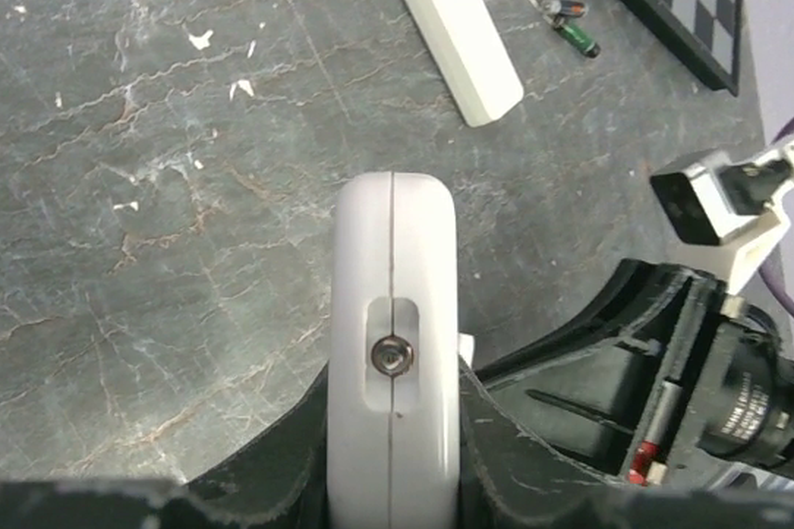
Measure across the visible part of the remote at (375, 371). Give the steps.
Physical size: about 1.7 cm
Edge pixels: (329, 371), (458, 372)
Size in pixels = sqrt((458 - 329)^2 + (372 - 371)^2) = 129 px
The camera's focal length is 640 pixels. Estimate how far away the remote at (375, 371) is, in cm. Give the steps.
Depth = focal length * physical size / size in pixels = 640 * 1.7 / 129 = 8.4 cm
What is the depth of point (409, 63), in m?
0.332
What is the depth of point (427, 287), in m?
0.083
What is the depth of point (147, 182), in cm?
24.1
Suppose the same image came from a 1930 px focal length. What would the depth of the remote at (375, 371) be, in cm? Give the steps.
Depth = focal length * physical size / size in pixels = 1930 * 1.7 / 129 = 25.4 cm
